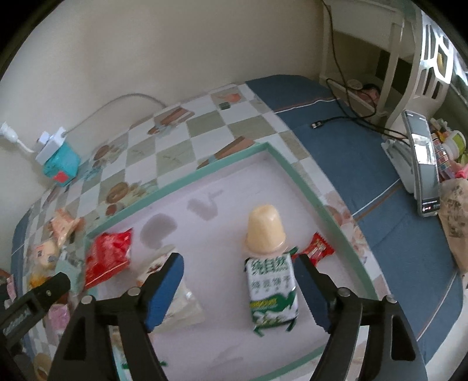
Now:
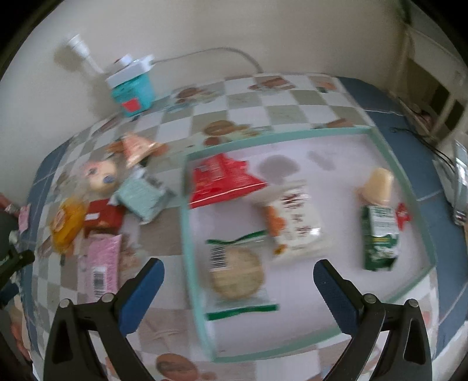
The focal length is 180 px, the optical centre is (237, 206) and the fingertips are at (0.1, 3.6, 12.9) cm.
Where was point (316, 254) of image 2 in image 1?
[190, 320]
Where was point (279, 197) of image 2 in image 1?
[147, 269]
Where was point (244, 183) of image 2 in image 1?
[112, 265]
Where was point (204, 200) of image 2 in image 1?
[91, 282]
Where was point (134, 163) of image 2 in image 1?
[62, 243]
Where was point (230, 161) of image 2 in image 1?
[105, 243]
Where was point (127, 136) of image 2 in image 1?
[55, 217]
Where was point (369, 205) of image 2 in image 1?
[249, 259]
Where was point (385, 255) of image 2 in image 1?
[271, 322]
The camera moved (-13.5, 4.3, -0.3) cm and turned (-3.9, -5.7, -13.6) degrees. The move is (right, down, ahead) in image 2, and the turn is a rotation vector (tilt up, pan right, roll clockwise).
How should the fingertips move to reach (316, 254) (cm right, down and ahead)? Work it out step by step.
In image 1: (190, 320)
Lens distortion: too large to triangulate
Depth: about 16.6 cm
Right of the camera: about 8.0 cm
Down from the camera: about 4.8 cm
From the fingertips = (right, down, depth) - fingertips = (8.0, 4.8, 16.6) - (0.1, 3.6, 12.9) = (7.9, 1.2, 3.7) cm
Is that point where the fingertips would close? no
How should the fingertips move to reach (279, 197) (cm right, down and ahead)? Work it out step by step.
In image 1: (147, 269)
Lens distortion: too large to triangulate
Depth: about 18.1 cm
Right of the camera = (x - centre x) * depth / focal length = (279 - 237) * 18.1 / 180 = 4.2 cm
Down from the camera = (y - centre y) * depth / focal length = (197 - 206) * 18.1 / 180 = -0.9 cm
From the fingertips = (right, down, depth) - fingertips = (4.2, -0.9, 18.1) - (0.1, 3.6, 12.9) = (4.1, -4.5, 5.2) cm
Is that point where the fingertips would close? no
